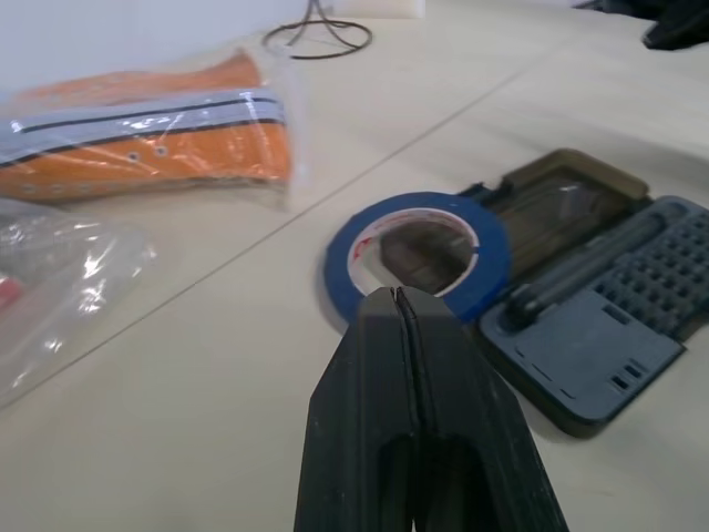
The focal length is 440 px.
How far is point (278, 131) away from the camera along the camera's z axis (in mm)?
331

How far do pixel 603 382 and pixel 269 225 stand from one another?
0.754 ft

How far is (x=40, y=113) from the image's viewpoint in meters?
0.286

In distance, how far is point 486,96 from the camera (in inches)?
17.59

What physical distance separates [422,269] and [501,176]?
126mm

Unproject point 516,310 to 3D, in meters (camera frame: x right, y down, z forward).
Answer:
(0.085, 0.023, 0.229)

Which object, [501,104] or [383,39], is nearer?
[501,104]

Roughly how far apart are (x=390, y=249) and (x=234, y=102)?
0.156 m

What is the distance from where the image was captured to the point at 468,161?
0.363 meters

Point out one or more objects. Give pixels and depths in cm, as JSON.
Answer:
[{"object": "tape", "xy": [418, 253], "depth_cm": 28.1}]

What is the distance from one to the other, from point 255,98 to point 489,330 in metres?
0.229

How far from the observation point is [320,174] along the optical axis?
1.186ft

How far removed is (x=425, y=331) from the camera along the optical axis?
2.81 inches

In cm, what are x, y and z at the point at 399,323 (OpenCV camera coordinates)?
(0.7, 0.9, 7.4)

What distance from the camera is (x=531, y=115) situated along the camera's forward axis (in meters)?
0.416

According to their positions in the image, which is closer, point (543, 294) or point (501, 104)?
point (543, 294)

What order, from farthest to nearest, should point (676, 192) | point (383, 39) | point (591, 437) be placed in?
1. point (383, 39)
2. point (676, 192)
3. point (591, 437)

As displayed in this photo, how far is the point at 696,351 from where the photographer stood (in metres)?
0.228
